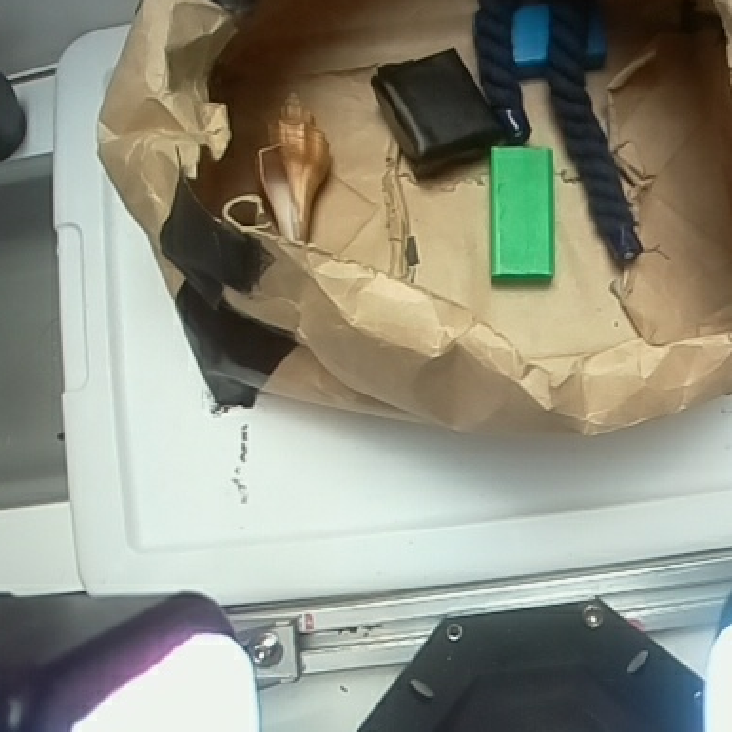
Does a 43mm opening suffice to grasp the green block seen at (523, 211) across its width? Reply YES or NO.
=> YES
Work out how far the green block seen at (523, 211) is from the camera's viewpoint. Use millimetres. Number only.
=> 285
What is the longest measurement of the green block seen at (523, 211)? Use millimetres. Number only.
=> 63
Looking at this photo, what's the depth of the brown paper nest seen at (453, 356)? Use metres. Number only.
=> 0.185
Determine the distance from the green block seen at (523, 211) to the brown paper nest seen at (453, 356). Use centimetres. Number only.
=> 12.8
